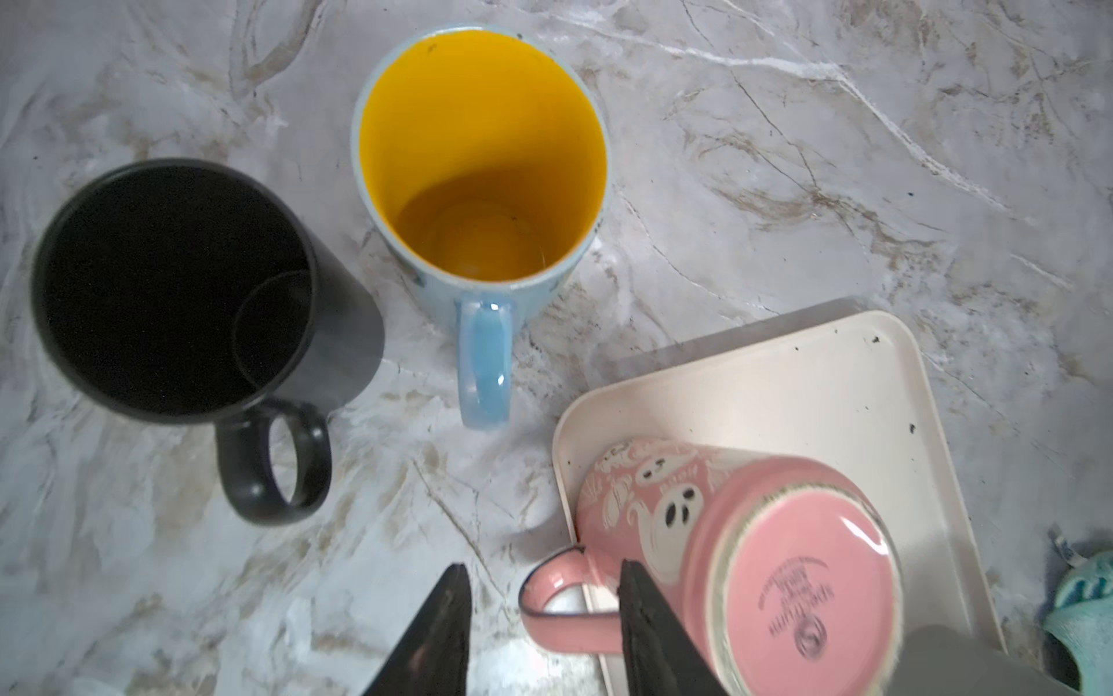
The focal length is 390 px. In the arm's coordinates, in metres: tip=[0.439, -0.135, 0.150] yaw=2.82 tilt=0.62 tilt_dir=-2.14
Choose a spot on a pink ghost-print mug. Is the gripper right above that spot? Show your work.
Pink ghost-print mug: pixel (752, 542)
Where the gripper would land: (502, 492)
Offset right in the picture ~ 0.070 m
Offset up in the picture ~ 0.003 m
Picture right, in the arm's axes = (cos(yaw), sin(yaw)) = (cos(2.82), sin(2.82)) = (-0.949, 0.316)
Picture up, in the arm's axes = (-sin(yaw), cos(yaw)) = (-0.316, -0.949)
Move = offset right * picture right + offset up * picture up = 0.070 * (-0.949, 0.316) + 0.003 * (-0.316, -0.949) = (-0.067, 0.019) m
Goal = tip + move = (0.439, -0.135) + (-0.067, 0.019) = (0.372, -0.116) m
Distance to move = sqrt((-0.067)**2 + 0.019**2) = 0.070 m
Lined up (within 0.02 m)? 0.070 >= 0.02, so no
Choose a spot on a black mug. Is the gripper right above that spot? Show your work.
Black mug: pixel (180, 288)
Where the gripper would land: (502, 492)
Offset right in the picture ~ -0.141 m
Offset up in the picture ~ 0.092 m
Picture right, in the arm's axes = (cos(yaw), sin(yaw)) = (cos(2.82), sin(2.82)) = (-0.949, 0.316)
Picture up, in the arm's axes = (-sin(yaw), cos(yaw)) = (-0.316, -0.949)
Move = offset right * picture right + offset up * picture up = -0.141 * (-0.949, 0.316) + 0.092 * (-0.316, -0.949) = (0.105, -0.132) m
Goal = tip + move = (0.439, -0.135) + (0.105, -0.132) = (0.544, -0.267) m
Distance to move = sqrt(0.105**2 + (-0.132)**2) = 0.169 m
Lined up (within 0.02 m)? 0.169 >= 0.02, so no
